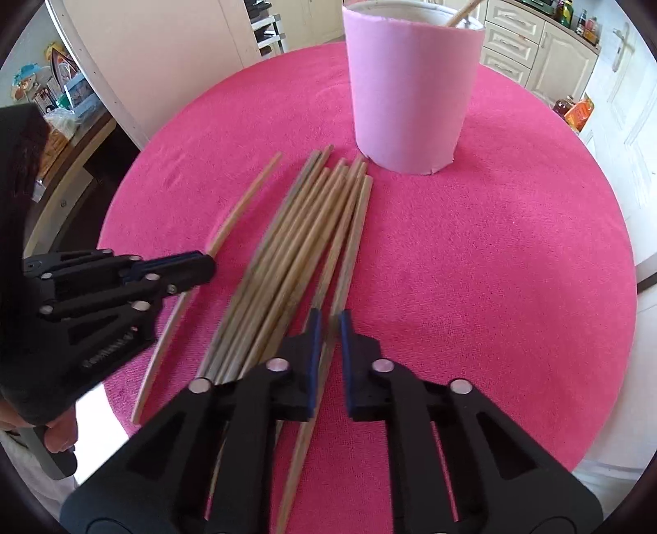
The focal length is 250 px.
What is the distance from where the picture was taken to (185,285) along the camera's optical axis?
126 mm

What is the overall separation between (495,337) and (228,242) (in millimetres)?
176

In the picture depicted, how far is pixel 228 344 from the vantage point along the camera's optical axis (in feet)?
0.423

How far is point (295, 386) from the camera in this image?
0.237ft

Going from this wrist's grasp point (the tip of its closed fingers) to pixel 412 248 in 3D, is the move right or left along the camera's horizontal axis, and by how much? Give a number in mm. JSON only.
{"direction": "right", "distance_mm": 46}

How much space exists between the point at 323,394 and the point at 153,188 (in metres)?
0.232

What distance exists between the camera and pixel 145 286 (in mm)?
93

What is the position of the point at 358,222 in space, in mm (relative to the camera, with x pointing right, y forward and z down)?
(17, 151, -18)

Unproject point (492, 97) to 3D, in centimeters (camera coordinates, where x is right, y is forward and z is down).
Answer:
(17.9, 19.8, -17.1)

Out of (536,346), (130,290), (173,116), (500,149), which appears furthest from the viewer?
(173,116)

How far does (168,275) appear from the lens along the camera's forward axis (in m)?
0.115

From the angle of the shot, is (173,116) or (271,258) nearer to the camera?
(271,258)

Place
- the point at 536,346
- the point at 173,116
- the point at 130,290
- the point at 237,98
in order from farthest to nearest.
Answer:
the point at 173,116 → the point at 237,98 → the point at 536,346 → the point at 130,290

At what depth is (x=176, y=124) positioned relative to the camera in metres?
0.243

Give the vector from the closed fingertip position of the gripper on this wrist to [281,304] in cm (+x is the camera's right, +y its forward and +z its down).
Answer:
(-2.8, 0.6, -0.8)

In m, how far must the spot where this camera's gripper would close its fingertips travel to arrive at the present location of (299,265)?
0.038

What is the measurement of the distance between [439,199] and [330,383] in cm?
13.0

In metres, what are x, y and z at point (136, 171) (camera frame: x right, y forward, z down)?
(-0.224, 0.218, -0.094)

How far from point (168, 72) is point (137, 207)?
0.261m

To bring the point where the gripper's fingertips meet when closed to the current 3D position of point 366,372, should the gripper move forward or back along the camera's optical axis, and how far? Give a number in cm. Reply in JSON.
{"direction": "back", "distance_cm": 5.2}

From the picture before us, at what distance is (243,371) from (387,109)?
0.541 ft

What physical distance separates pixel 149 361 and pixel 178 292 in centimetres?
6.9

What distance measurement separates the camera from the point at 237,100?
0.783 feet

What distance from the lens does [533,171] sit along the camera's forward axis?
15.5 centimetres

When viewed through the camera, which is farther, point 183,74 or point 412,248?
point 183,74

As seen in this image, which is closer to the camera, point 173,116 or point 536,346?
point 536,346

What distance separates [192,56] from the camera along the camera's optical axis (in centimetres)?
27.5
